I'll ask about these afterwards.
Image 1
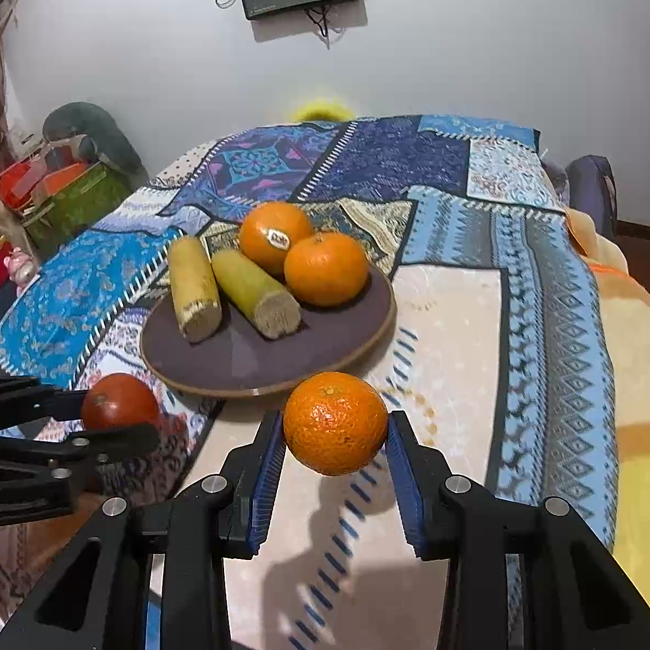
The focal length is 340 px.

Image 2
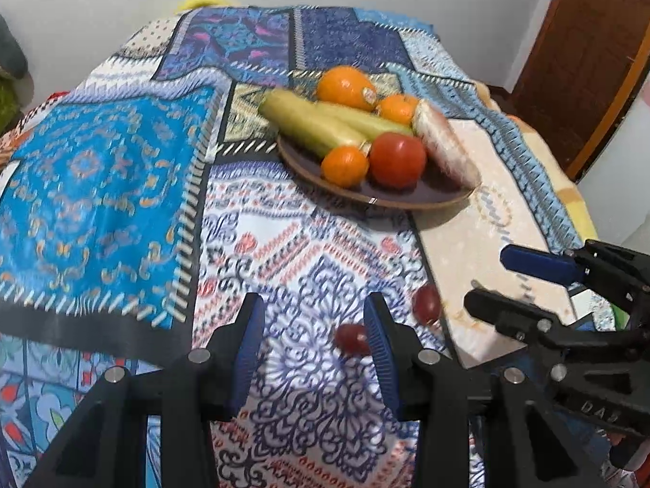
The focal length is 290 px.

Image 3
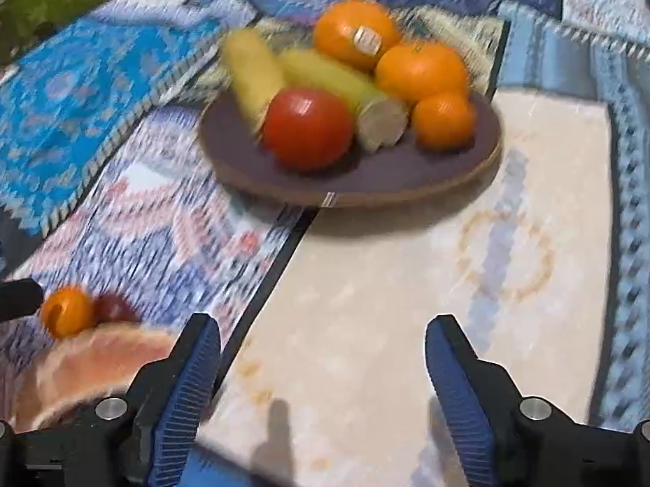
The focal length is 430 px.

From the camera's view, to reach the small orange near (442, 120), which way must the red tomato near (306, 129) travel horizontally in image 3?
right
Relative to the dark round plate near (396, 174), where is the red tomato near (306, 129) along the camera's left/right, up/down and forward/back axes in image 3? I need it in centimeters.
5.0 cm left, 2.0 cm up and 2.3 cm back
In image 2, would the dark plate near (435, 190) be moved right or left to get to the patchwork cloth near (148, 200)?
left
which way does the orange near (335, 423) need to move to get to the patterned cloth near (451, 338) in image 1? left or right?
right
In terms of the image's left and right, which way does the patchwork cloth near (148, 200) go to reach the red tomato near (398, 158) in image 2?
right
